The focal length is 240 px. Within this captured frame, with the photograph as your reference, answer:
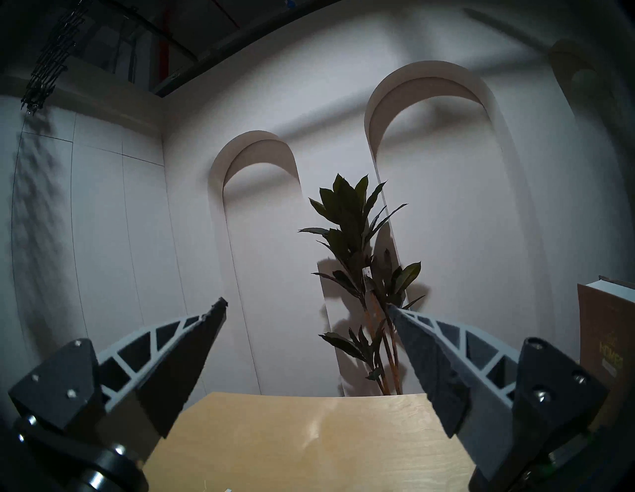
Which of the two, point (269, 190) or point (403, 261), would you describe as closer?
point (403, 261)

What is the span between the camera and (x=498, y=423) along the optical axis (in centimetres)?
5.4

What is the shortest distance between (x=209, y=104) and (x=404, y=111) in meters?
1.541

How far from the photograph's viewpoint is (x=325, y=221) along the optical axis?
1568 millimetres

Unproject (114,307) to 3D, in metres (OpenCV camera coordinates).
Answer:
(-1.272, 0.408, 1.394)

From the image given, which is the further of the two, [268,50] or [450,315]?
[268,50]

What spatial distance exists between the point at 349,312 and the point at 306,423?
0.986 meters

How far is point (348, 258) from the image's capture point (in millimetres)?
1316

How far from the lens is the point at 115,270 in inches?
57.38

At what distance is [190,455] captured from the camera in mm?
444

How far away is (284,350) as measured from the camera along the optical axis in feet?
6.031

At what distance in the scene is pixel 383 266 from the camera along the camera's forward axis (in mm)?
1388

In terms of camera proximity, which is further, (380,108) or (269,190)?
(269,190)

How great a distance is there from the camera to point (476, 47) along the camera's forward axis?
118.6cm

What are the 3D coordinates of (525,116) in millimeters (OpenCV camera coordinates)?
(1217, -727, 1107)

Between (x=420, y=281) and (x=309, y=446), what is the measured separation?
4.243 ft

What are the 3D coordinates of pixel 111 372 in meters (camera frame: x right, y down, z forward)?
(-0.063, 0.040, 0.064)

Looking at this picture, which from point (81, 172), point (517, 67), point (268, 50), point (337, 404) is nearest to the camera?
point (337, 404)

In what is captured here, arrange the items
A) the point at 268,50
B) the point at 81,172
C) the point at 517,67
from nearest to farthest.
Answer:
1. the point at 517,67
2. the point at 81,172
3. the point at 268,50

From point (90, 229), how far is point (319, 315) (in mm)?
1633

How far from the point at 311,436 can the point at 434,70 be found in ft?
6.424

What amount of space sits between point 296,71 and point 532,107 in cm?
154.0

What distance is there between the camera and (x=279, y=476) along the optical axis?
367mm
